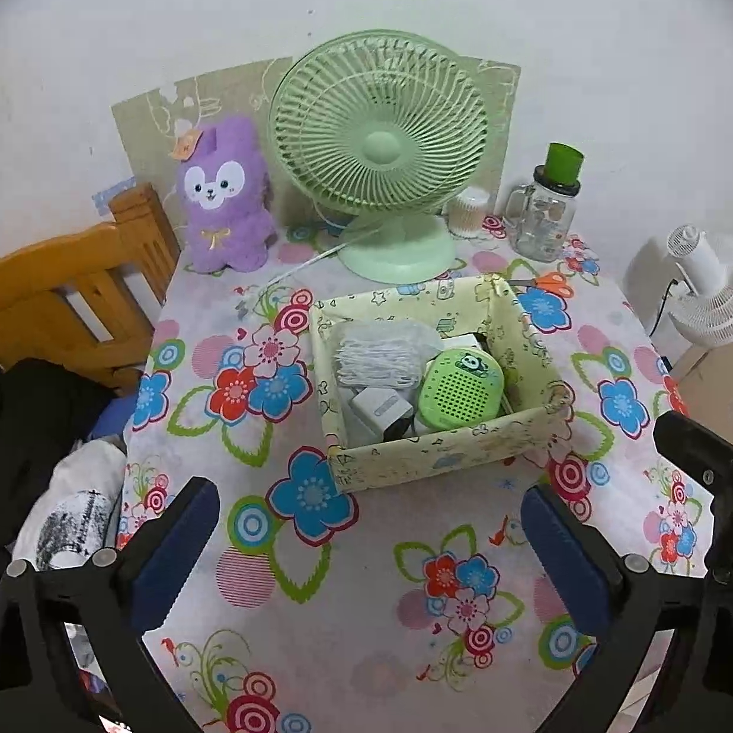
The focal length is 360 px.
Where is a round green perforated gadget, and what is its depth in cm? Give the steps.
Pixel: (464, 383)
Opposite edges: (422, 384), (501, 398)
Size in pixels = sqrt((501 - 422)**2 + (398 - 384)**2) = 80 px
Real size ~ 7.6 cm
Depth = focal length * real size / size in pixels = 360 * 7.6 / 80 = 34.2 cm
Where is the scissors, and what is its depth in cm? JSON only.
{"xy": [553, 282], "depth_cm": 48.0}
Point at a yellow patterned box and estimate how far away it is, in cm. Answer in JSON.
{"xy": [464, 306], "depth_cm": 35.8}
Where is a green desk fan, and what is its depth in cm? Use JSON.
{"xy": [378, 127], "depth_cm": 25.9}
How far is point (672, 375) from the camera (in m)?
1.109
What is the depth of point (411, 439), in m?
0.249
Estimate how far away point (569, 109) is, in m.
0.408
